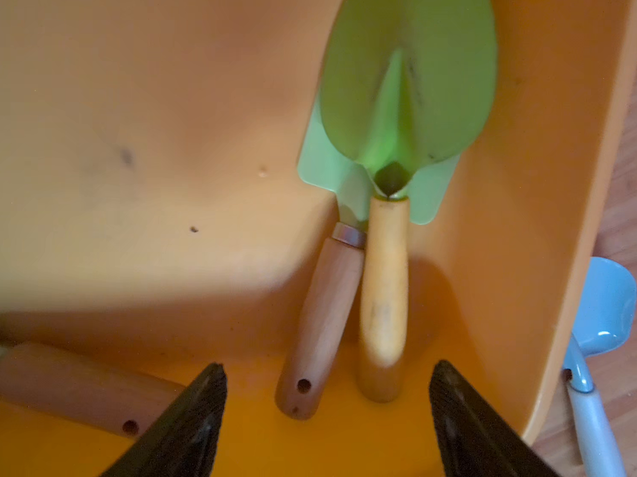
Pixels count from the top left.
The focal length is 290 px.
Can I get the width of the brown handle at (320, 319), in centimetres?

The brown handle at (320, 319): about 2.2cm.

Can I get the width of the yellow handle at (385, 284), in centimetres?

The yellow handle at (385, 284): about 2.3cm.

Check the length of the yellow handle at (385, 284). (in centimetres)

I make the yellow handle at (385, 284) about 10.4cm.

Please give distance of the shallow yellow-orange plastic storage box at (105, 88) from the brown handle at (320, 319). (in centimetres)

Roughly 13.3cm.

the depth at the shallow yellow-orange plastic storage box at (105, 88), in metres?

The camera is 0.120m from the shallow yellow-orange plastic storage box at (105, 88).

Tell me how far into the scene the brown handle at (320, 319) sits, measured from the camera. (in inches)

The camera is 5.5in from the brown handle at (320, 319).

